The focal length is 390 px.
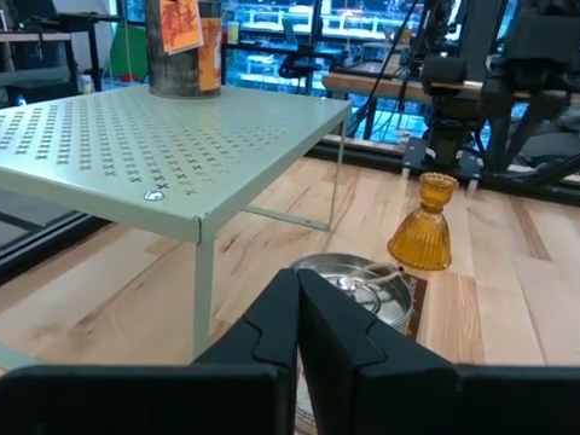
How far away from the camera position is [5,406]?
34mm

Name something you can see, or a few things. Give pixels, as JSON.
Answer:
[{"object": "clear holder", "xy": [358, 290]}]

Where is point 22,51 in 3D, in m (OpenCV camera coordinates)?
(-1.966, -1.222, 2.725)

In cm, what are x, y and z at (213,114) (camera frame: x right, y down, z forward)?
(-6.5, -8.7, 32.6)

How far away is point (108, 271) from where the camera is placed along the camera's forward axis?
0.363 meters

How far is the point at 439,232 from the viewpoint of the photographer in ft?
1.390

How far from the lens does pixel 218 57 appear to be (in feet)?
1.259

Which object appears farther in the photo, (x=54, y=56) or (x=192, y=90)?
(x=54, y=56)

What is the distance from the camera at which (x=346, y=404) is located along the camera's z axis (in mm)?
65

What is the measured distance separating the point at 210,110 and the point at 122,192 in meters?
0.188

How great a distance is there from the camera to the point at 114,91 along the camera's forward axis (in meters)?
0.377

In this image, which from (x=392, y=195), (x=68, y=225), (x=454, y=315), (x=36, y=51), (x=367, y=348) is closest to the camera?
(x=367, y=348)

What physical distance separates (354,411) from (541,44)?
395 mm

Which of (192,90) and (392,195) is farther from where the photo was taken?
(392,195)

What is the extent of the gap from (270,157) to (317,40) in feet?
11.373

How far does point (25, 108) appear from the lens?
11.42 inches

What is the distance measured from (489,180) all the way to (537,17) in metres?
0.361

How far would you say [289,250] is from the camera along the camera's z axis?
0.433 meters
